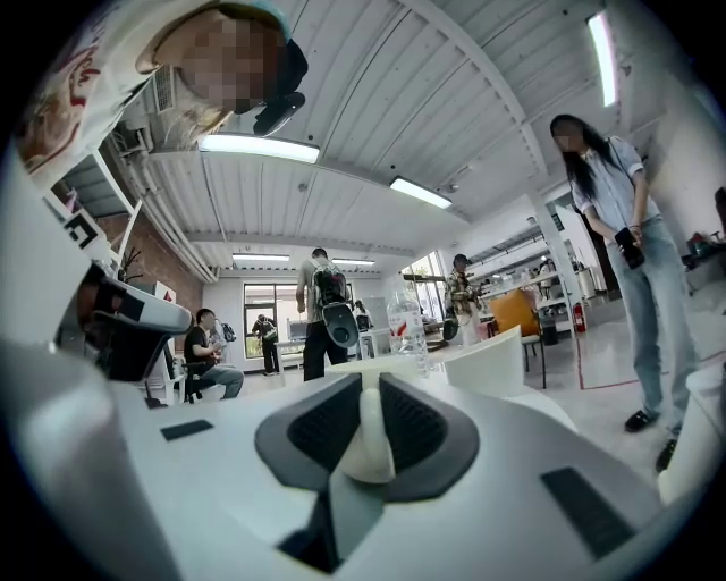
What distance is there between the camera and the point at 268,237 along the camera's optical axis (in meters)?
3.103

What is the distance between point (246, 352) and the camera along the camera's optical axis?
411.0cm

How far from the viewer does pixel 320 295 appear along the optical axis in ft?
5.124

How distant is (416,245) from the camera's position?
187.21 inches

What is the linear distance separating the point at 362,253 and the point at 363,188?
6.852 feet

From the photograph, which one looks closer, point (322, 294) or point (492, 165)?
point (322, 294)

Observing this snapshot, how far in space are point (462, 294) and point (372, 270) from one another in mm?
3934

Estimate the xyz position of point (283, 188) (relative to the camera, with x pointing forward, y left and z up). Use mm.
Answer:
(2152, 1281, 1498)

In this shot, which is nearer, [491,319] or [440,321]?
[491,319]

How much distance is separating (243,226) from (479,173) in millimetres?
4282

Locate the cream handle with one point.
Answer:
[366, 445]

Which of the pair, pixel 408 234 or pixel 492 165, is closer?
pixel 492 165

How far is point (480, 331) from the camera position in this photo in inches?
71.47

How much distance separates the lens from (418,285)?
5.927m

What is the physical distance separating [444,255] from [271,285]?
5.539 metres

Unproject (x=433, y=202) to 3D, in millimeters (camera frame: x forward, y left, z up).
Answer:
(2464, -1017, 1401)

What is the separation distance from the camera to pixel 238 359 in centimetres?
384.8

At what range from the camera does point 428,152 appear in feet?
6.229
